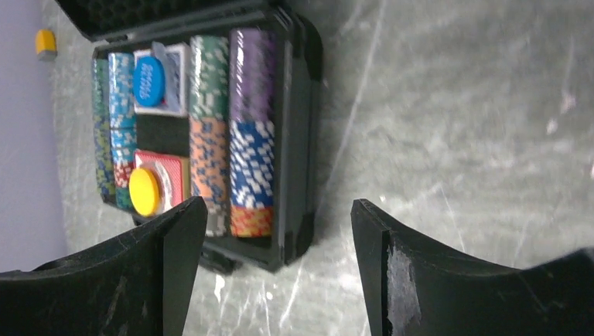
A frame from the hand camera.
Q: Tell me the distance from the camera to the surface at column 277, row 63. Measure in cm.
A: I'd say 24.8 cm.
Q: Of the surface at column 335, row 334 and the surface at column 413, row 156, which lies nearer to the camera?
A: The surface at column 413, row 156 is closer to the camera.
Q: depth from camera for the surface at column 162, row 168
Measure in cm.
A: Depth: 33.7 cm.
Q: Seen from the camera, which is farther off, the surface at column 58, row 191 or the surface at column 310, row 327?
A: Looks like the surface at column 58, row 191.
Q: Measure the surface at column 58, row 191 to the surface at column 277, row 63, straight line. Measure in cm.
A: The distance is about 69.0 cm.
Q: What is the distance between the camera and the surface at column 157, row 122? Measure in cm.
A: Around 35.2 cm.
